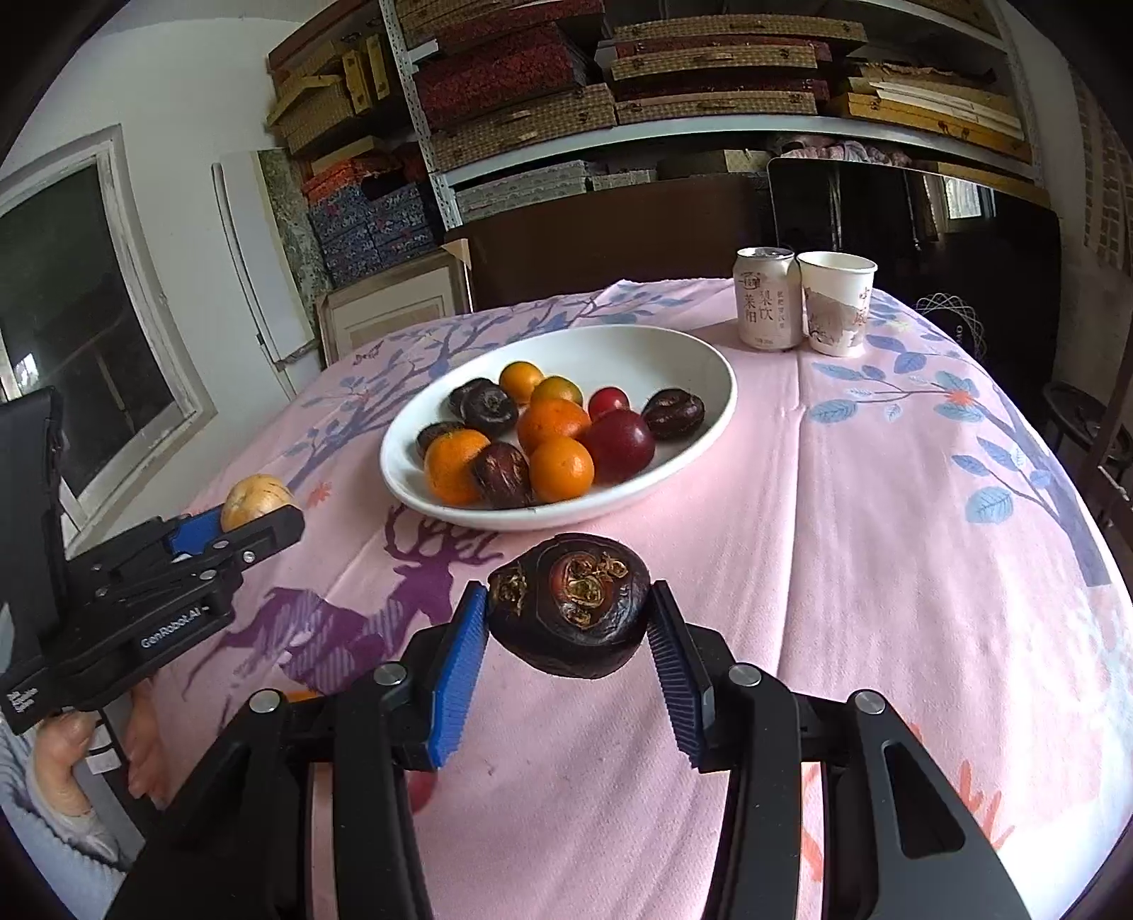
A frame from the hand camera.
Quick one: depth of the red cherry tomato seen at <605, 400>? 28.7 cm
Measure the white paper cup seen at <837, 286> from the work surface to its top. 8.2 cm
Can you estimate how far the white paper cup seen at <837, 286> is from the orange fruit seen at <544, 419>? 26.3 cm
